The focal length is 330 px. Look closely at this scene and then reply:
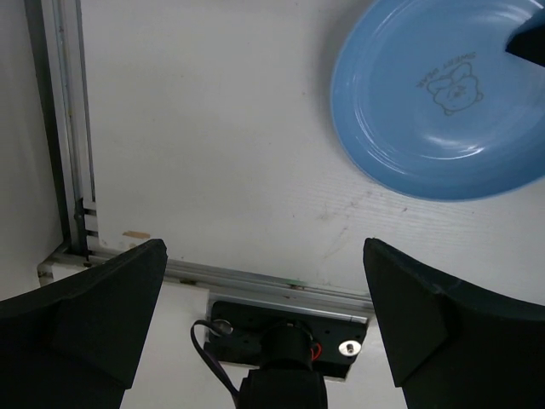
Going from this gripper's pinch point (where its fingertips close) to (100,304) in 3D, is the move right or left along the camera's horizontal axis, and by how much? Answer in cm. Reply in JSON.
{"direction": "left", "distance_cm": 4.5}

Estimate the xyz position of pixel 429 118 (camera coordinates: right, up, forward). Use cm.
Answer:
(14.1, 8.2, 30.2)

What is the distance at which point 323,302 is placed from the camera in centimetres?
41.4

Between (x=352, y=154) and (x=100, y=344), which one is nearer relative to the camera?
(x=100, y=344)

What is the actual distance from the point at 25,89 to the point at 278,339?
0.38 meters

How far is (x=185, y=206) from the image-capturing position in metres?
0.36

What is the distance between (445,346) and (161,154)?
0.31 m

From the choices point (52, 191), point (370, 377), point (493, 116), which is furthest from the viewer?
point (370, 377)

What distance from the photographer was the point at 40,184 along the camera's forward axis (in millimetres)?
382

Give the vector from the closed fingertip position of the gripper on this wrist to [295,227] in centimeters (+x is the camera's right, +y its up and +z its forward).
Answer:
(2.9, -0.3, 21.4)

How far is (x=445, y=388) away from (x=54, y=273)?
452mm

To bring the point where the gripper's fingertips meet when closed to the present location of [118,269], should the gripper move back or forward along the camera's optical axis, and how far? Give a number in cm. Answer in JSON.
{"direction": "back", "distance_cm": 4.2}

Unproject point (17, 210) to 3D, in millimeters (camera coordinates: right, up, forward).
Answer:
(-280, -1, 358)

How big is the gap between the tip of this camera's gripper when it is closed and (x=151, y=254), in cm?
4.7

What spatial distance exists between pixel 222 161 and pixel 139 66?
0.367 feet

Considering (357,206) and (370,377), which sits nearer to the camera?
(357,206)

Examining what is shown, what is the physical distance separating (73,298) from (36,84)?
0.36m

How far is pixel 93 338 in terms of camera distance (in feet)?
0.30

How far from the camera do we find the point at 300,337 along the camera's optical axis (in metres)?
0.40

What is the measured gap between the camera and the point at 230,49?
0.29 meters

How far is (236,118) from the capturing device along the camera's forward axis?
0.31 metres

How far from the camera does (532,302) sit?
39.7cm

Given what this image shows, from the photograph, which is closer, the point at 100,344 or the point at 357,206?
the point at 100,344

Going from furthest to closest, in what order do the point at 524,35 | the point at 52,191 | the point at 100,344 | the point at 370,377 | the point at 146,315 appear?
the point at 370,377 > the point at 52,191 > the point at 524,35 > the point at 146,315 > the point at 100,344

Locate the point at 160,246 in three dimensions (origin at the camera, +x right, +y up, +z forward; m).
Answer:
(-0.051, -0.016, 0.147)

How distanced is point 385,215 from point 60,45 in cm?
36.5

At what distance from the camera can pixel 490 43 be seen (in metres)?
0.27
